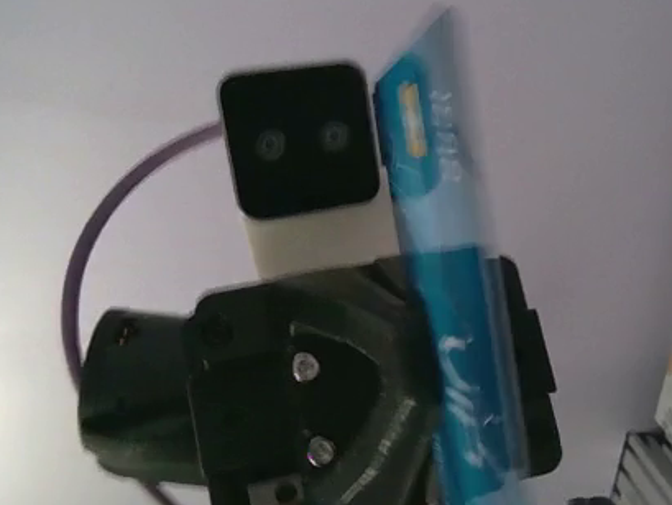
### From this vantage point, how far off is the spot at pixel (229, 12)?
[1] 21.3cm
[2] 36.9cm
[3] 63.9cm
3

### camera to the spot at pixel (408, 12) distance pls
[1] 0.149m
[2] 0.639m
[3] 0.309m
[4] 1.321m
2

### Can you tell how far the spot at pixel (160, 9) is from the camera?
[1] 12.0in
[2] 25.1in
2

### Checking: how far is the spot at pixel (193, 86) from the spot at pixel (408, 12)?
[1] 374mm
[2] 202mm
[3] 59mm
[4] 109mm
2

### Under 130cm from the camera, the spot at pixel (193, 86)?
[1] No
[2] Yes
2

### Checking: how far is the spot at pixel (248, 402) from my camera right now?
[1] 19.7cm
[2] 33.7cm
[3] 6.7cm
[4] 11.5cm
1

